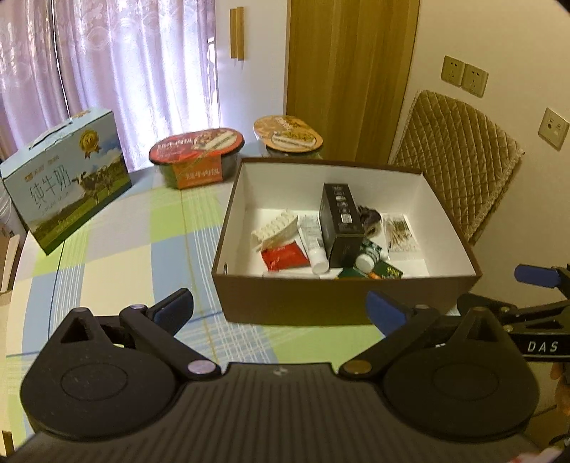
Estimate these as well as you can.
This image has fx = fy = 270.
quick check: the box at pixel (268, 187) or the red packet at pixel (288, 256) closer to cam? the red packet
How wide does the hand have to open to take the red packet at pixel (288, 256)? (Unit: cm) 3.4 cm
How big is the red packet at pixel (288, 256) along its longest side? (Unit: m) 0.060 m
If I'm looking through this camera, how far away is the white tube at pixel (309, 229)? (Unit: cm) 47.0 cm
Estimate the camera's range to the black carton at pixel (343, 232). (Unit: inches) 14.4 in
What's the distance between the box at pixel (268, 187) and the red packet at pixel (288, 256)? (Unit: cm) 14.1 cm
